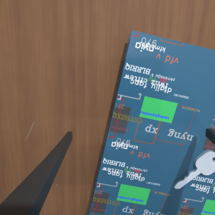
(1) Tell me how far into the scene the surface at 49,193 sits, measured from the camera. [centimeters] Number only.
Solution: 19.8
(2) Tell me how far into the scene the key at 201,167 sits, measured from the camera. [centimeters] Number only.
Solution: 17.5
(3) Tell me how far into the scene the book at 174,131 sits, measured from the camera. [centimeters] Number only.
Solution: 17.0
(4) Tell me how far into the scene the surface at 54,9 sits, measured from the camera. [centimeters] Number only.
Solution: 15.6
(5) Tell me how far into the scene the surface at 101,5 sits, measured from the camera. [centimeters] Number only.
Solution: 15.5
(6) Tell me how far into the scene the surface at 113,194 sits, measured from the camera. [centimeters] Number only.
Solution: 18.5
